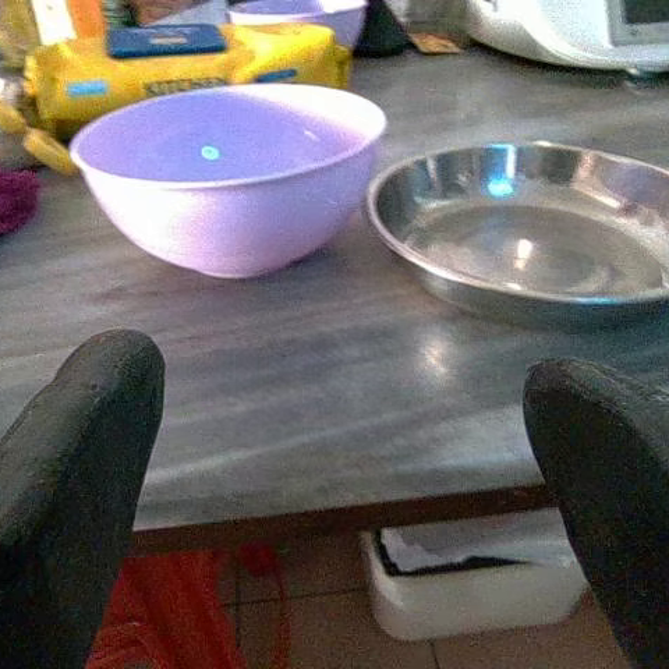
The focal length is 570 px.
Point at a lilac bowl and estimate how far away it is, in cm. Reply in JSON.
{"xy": [291, 177], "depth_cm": 21.1}
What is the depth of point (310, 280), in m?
0.270
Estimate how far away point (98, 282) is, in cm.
28.2
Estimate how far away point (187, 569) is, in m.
0.485
